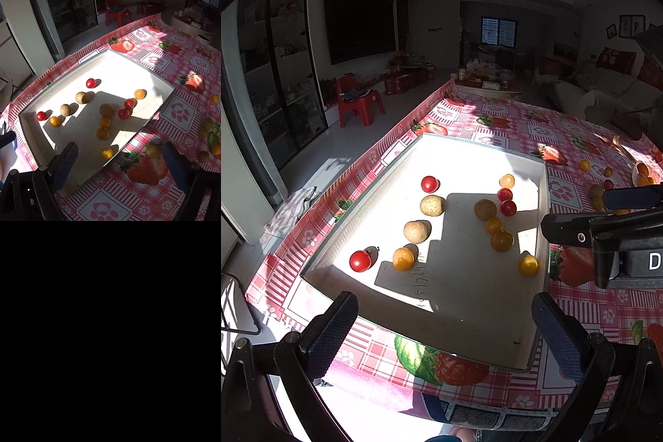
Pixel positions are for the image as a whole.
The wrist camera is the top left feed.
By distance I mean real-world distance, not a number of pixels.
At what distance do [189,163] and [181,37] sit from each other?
21.59 inches

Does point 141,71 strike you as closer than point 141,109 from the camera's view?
No

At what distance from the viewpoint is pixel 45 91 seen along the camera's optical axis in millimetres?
242

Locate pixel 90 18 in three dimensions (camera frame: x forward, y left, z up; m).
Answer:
(1.550, 0.365, 1.539)

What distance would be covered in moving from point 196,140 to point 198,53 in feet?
1.167

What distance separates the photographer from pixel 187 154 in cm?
17.4

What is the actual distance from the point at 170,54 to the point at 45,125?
40.8cm

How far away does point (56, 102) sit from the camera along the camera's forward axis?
25.5cm

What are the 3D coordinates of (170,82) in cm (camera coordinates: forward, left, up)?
(26.1, -14.6, 6.9)

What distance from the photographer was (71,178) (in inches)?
6.85

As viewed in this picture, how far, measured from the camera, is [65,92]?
26.6 cm

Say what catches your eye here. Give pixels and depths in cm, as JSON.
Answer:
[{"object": "white shallow tray", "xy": [132, 124], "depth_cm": 21.5}, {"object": "tablecloth", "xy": [178, 112], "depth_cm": 21.8}]

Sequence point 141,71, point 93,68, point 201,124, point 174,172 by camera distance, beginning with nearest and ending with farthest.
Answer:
point 174,172 → point 201,124 → point 141,71 → point 93,68

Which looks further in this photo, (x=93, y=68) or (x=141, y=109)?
(x=93, y=68)

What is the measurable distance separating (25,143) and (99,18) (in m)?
2.223

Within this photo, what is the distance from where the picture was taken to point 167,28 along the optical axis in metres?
0.437

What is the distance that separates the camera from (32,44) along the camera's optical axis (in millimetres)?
902

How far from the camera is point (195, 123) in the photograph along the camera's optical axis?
0.661ft
